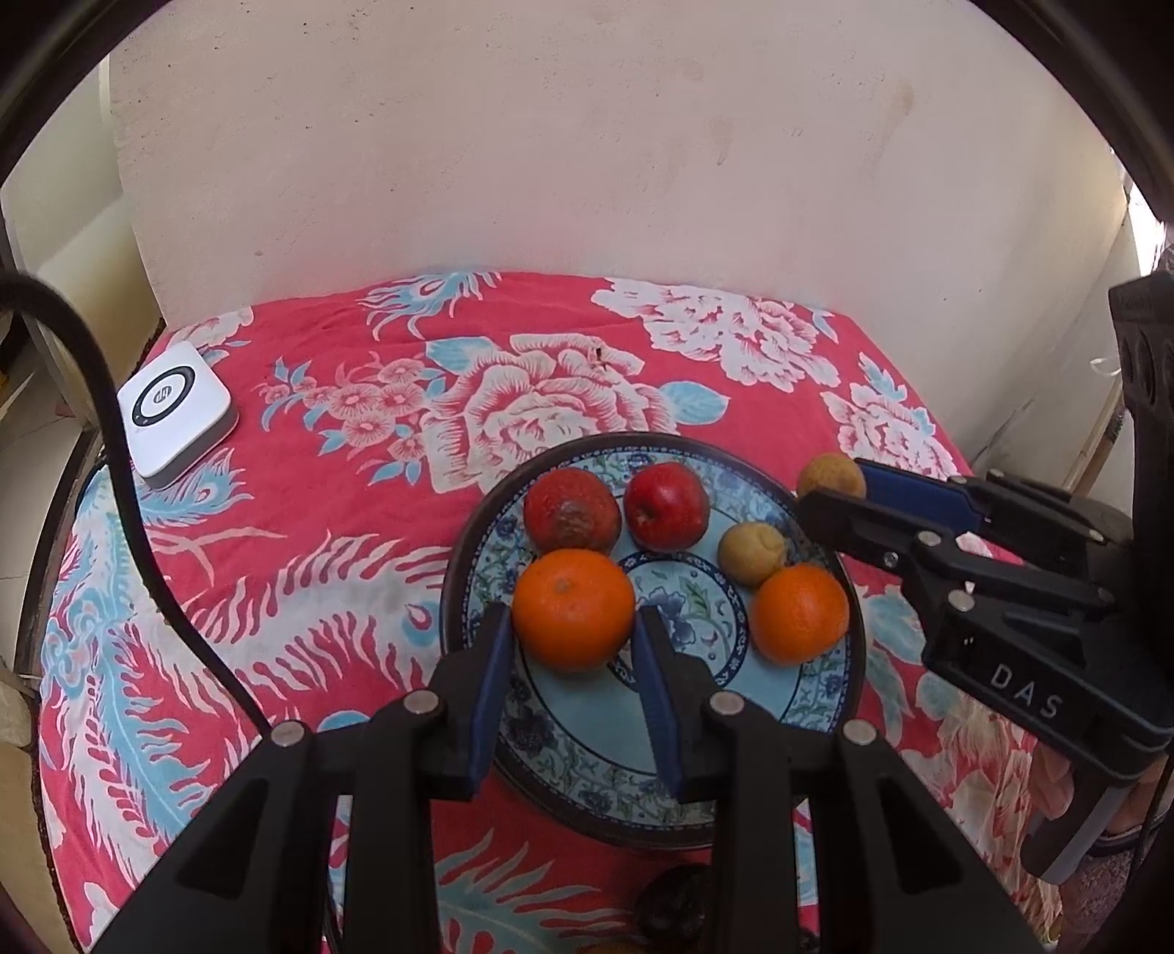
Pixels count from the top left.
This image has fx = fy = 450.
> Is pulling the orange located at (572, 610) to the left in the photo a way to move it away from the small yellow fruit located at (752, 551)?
yes
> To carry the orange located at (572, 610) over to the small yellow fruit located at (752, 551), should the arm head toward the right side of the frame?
yes
